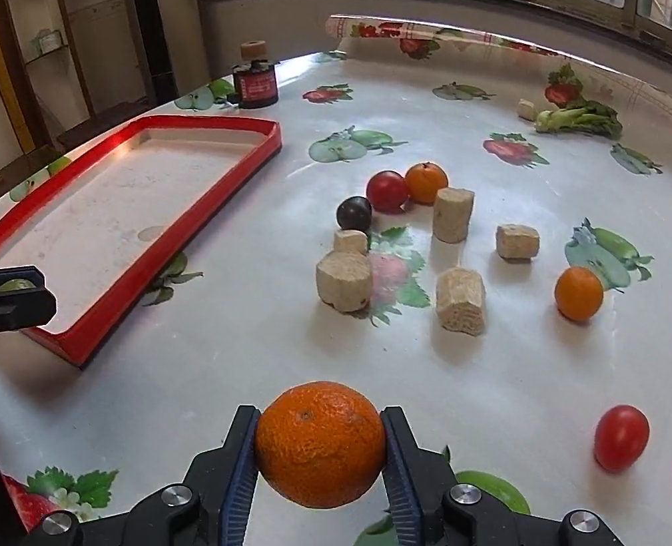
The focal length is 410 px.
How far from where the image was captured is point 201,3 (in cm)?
182.6

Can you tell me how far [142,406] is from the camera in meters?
0.201

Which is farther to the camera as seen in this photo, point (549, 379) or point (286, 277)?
point (286, 277)

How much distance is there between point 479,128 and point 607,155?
0.170 metres

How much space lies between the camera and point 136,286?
0.247 m

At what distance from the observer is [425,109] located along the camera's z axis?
19.27 inches

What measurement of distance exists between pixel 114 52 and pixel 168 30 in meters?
0.414

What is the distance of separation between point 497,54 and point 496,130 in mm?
234

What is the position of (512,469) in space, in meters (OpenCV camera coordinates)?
(0.087, 0.093, 0.169)

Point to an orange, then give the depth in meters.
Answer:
(320, 443), 0.094 meters

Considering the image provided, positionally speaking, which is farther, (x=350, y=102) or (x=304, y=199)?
(x=350, y=102)

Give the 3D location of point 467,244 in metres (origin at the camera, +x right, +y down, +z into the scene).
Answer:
(0.096, -0.022, 0.290)

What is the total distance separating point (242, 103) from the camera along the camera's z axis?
0.513 metres

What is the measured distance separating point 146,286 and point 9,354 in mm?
121

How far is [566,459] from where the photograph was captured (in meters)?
0.169

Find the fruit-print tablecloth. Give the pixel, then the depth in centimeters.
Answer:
(240, 360), 22.3 centimeters

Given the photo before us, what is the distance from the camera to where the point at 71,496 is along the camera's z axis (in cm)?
15.3

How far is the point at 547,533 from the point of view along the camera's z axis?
0.200ft
